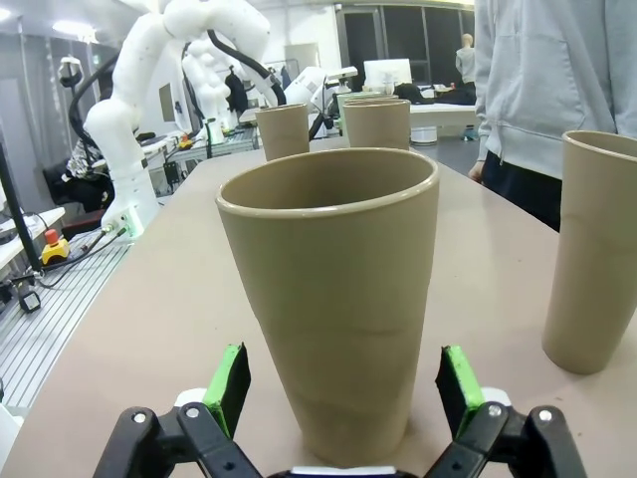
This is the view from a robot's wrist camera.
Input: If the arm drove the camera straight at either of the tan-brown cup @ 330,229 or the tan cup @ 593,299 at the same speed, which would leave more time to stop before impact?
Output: the tan cup
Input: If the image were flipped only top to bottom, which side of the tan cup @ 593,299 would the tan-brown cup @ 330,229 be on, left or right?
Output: left
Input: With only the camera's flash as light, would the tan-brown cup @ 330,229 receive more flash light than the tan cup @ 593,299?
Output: yes
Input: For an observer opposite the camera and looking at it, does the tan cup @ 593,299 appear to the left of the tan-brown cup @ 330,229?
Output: yes
